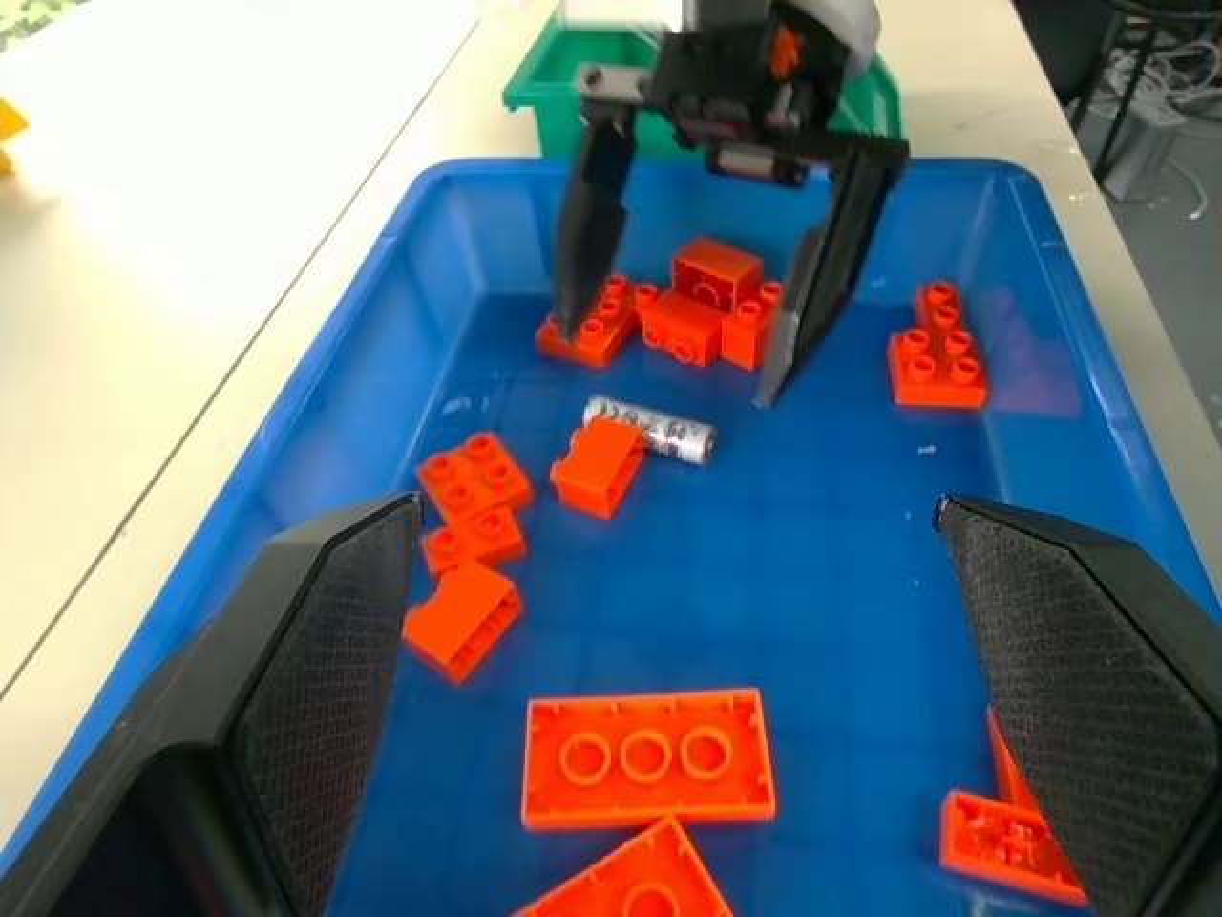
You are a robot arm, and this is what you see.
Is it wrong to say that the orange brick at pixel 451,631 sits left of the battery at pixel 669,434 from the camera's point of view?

No.

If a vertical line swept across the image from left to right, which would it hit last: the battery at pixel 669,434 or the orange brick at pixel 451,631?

The battery.

